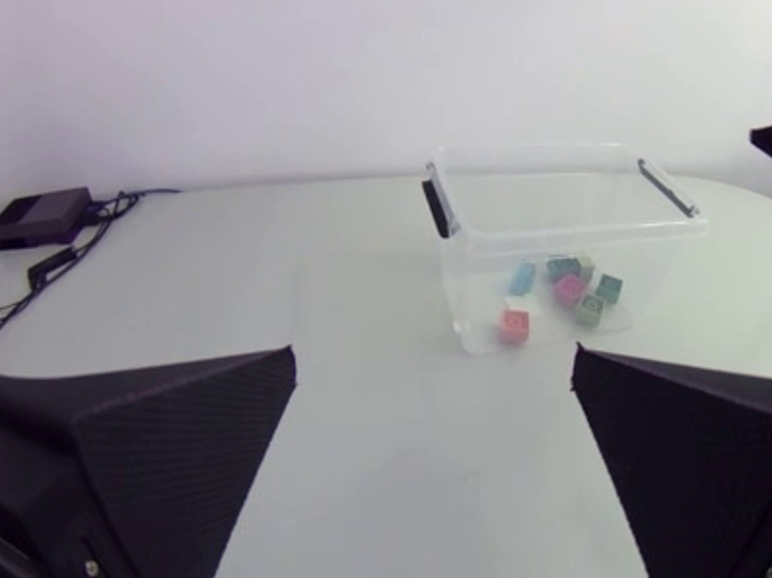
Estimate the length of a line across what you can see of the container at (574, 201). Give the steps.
True size ≈ 23.0 cm
Edge pixels: (559, 146), (587, 333)
Size in the image = sqrt((587 - 559)^2 + (333 - 146)^2) = 189 px
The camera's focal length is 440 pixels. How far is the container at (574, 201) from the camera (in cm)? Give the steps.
Depth = focal length * true size / size in the image = 440 * 23.0 / 189 = 53.5 cm
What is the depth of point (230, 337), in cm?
48.0
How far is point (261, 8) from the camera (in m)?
0.594
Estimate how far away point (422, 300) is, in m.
0.548
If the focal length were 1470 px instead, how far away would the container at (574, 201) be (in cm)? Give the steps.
Depth = focal length * true size / size in the image = 1470 * 23.0 / 189 = 178.9 cm
